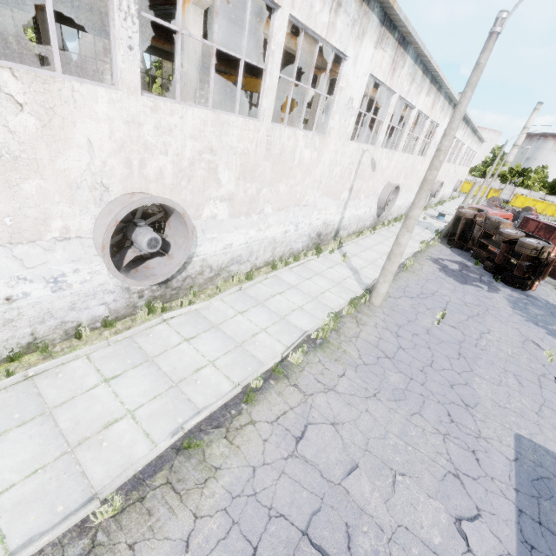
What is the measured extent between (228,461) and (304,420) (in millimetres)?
1818

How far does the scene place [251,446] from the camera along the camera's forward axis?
17.6 feet

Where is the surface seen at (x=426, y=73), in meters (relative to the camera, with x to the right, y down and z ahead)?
(8.70, -11.95, 16.23)

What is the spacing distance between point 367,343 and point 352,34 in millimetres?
10594

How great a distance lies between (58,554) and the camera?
12.1ft

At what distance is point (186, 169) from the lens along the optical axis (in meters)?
7.08

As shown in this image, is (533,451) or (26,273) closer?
(26,273)

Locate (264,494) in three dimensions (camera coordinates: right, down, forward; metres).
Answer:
(-0.23, 3.69, 4.73)

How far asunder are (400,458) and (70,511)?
586 centimetres

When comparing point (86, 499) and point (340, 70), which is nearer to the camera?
point (86, 499)

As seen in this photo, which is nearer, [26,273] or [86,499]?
[86,499]

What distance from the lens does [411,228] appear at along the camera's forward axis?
377 inches

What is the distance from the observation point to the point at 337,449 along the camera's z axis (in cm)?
566

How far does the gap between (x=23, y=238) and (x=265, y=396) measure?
18.9 ft

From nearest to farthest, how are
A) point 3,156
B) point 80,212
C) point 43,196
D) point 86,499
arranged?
point 86,499
point 3,156
point 43,196
point 80,212

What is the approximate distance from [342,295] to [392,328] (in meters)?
2.26

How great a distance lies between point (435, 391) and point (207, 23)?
2385 centimetres

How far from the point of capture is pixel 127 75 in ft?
17.2

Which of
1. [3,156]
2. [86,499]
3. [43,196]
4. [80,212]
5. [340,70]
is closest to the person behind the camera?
[86,499]

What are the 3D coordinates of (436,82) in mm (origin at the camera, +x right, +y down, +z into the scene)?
(10310, -12739, 18078)

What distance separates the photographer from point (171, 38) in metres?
21.5

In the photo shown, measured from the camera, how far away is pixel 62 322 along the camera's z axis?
251 inches

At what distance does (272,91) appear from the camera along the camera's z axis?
809 centimetres
